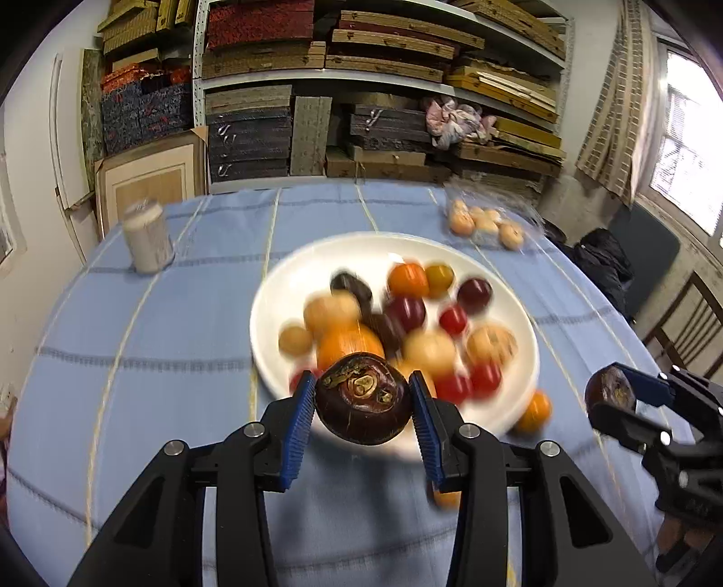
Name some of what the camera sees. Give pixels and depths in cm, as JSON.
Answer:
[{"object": "pale jar", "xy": [147, 242], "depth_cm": 26.3}, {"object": "glossy fruit", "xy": [362, 402], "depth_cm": 9.9}, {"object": "small orange fruit", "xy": [536, 411], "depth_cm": 17.0}, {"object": "smooth white plate", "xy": [280, 289], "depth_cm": 25.1}]

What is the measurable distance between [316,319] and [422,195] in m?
0.444

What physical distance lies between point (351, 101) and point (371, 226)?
3.325ft

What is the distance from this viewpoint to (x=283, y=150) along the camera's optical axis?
1.077 meters

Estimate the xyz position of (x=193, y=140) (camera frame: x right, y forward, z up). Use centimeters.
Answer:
(-71.8, 85.8, 70.7)

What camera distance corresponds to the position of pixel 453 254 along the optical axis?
31.3 centimetres

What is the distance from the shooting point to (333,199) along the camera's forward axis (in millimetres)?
480

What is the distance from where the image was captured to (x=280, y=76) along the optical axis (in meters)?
0.818

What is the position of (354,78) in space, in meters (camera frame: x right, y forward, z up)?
(-0.035, 0.886, 0.972)

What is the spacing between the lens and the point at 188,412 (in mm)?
176

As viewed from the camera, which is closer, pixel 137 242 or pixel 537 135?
pixel 137 242

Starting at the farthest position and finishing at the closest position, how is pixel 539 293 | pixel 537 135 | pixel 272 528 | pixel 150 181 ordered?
pixel 537 135
pixel 150 181
pixel 539 293
pixel 272 528

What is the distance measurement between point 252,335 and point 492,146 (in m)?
1.394

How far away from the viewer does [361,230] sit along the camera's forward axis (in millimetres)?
404

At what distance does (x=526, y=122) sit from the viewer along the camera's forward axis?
1.082 meters

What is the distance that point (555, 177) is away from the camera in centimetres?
121.7

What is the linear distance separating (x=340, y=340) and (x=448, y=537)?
0.159 meters

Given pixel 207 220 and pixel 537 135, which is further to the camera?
pixel 537 135
